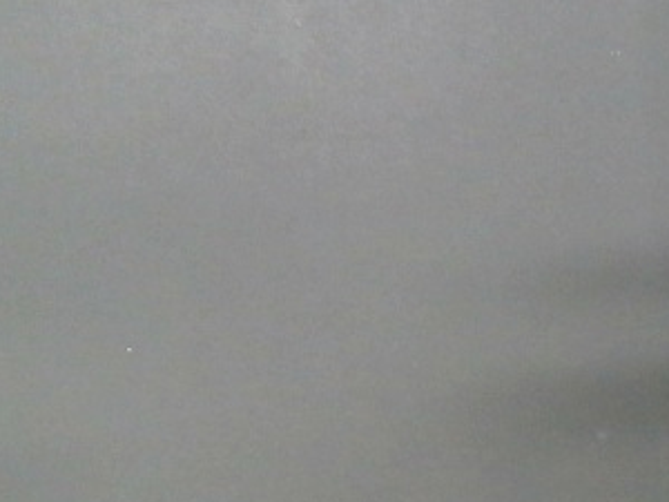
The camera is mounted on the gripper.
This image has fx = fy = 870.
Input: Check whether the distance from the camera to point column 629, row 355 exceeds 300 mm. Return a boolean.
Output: true
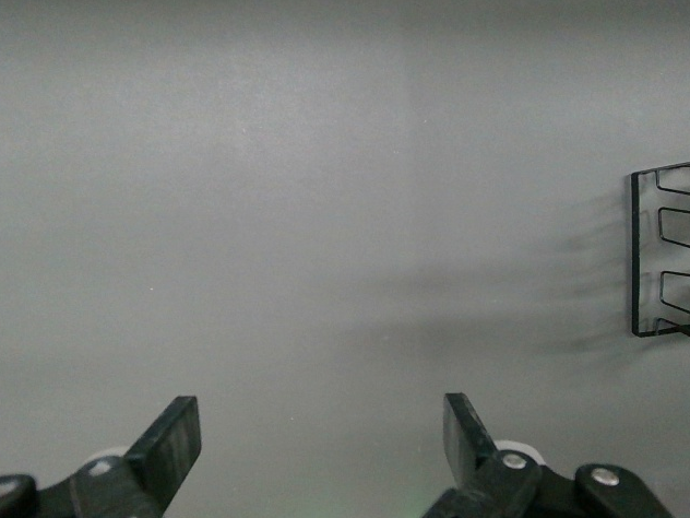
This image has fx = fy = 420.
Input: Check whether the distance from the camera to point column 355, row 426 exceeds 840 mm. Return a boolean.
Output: false
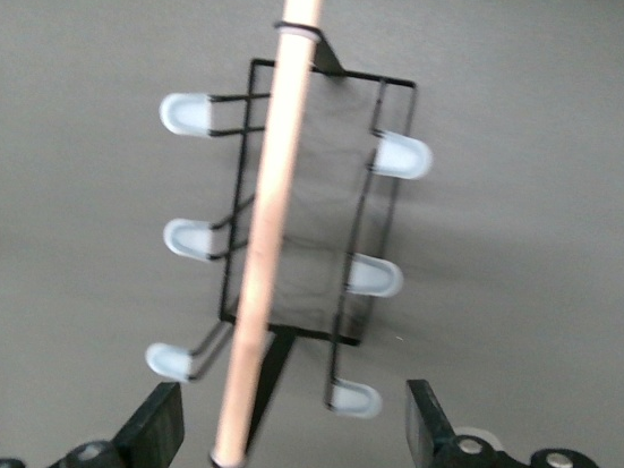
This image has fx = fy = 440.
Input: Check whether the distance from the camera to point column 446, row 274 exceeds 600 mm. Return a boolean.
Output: false
